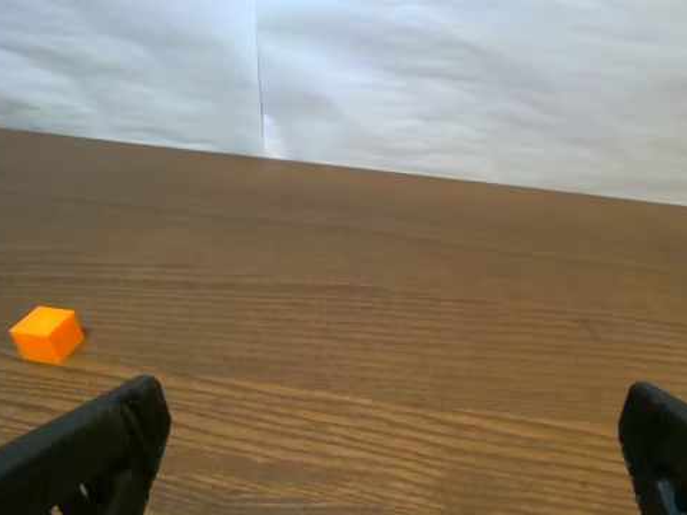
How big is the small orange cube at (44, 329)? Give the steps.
Actual size ≈ 3.9 cm
Edges: (30, 312), (66, 356)
Size in pixels = √((66 − 30)² + (356 − 312)²) = 57 px
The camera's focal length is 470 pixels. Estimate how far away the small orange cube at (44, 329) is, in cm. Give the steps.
Depth = focal length × actual size / size in pixels = 470 × 3.9 / 57 = 32.2 cm
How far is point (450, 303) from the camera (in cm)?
40.5
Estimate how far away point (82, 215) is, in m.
0.481
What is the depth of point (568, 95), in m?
0.559
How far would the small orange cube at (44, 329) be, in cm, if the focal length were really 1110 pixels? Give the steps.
Depth = focal length × actual size / size in pixels = 1110 × 3.9 / 57 = 75.9 cm
